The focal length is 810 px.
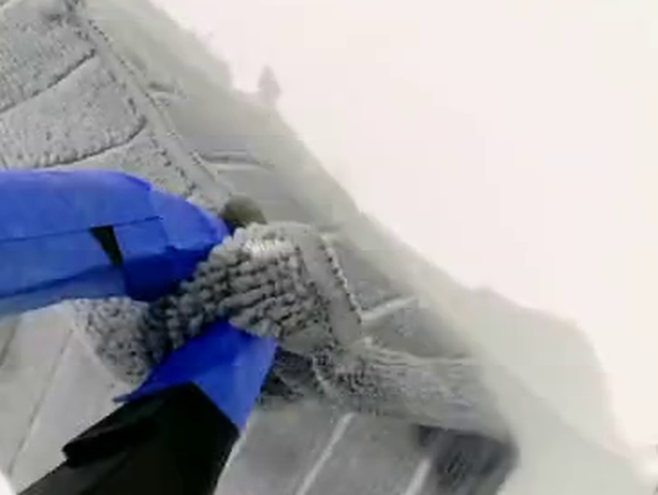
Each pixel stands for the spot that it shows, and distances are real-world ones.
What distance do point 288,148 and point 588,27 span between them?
0.085 metres

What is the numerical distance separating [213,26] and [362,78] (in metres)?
0.051

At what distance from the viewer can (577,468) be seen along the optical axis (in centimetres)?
19.0

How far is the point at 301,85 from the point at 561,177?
7.4 cm

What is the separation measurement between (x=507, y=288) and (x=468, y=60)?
54mm

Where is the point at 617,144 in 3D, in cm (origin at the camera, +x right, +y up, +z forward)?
(6.2, 2.2, 17.2)

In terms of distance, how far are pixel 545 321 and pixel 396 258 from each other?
0.040 meters

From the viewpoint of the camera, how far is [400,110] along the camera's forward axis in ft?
0.654

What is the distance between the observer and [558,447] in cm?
19.2

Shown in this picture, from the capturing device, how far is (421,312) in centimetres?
20.2

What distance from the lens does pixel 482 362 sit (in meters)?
0.198

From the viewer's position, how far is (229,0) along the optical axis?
22.2 centimetres

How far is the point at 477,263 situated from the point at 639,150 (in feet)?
0.151

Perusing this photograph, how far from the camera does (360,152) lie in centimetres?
20.8

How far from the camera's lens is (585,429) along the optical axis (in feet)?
0.615

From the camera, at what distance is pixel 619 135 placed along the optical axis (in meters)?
0.172

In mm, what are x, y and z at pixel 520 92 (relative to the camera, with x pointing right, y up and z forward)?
(43, 35, 182)

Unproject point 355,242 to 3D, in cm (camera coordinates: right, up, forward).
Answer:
(0.7, 0.1, 21.3)
